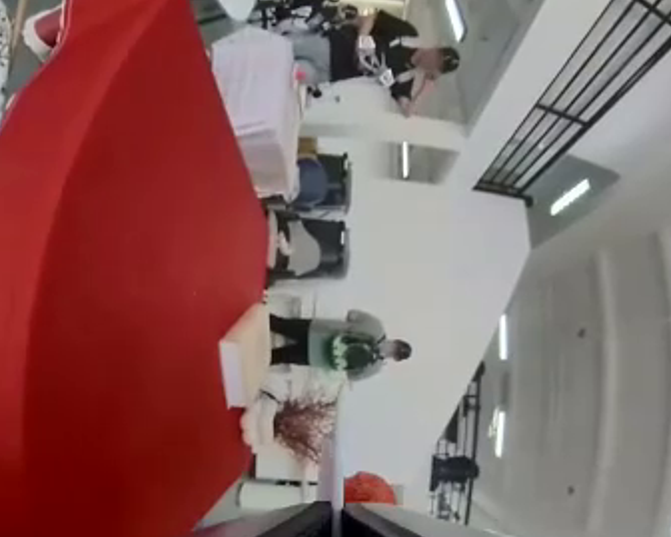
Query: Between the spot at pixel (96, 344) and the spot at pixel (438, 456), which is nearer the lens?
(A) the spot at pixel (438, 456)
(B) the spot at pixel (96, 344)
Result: (B)
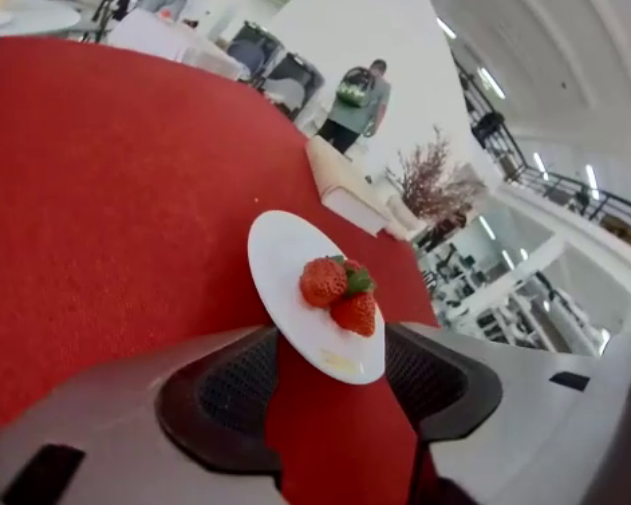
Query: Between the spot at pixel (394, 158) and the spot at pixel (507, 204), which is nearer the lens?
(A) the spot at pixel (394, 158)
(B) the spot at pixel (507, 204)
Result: (A)
